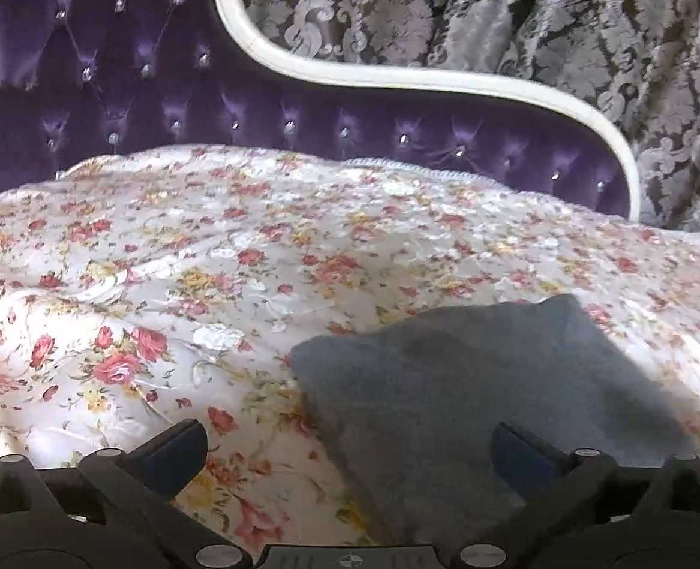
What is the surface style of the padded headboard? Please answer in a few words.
Button-tufted upholstery

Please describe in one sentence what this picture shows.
The picture shows a gripper's view of a plain cloth lying on a bed with a floral cover, with a padded headboard and a patterned curtain behind it.

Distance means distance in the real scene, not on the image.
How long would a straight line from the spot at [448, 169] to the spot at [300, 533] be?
About 62.4 cm.

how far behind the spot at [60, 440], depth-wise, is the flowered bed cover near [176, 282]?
About 15.2 cm.

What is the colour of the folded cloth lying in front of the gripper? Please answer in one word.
Grey

